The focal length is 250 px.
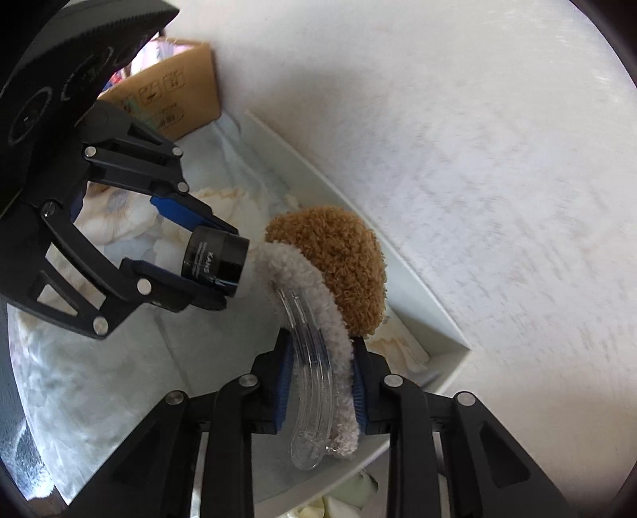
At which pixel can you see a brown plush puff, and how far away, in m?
(335, 271), 0.102 m

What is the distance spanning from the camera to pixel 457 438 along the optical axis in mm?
52

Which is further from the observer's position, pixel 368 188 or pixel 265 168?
pixel 265 168

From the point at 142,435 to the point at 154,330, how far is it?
11.7 cm

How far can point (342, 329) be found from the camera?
10.1cm

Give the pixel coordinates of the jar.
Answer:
[217,263]

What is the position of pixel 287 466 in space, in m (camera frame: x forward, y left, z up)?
(0.110, 0.019, -0.117)

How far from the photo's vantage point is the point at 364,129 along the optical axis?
0.106m

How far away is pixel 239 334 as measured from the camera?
0.487 ft

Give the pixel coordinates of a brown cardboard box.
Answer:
(175, 96)

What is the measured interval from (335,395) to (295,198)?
14.9 centimetres

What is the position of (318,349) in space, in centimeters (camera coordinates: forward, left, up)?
(10.3, 0.0, -3.5)

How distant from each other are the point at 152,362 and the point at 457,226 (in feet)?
0.646

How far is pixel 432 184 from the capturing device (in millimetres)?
93

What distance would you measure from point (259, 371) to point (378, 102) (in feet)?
0.404

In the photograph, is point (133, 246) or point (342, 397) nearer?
point (342, 397)

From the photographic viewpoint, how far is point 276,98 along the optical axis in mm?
146

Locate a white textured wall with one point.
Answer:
[478, 159]

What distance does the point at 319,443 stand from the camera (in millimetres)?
103

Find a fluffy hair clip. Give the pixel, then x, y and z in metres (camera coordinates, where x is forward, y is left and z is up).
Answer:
(319,351), at (0.103, 0.000, -0.036)

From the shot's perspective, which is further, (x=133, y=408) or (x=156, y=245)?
(x=156, y=245)

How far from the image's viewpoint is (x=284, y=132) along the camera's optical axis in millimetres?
162
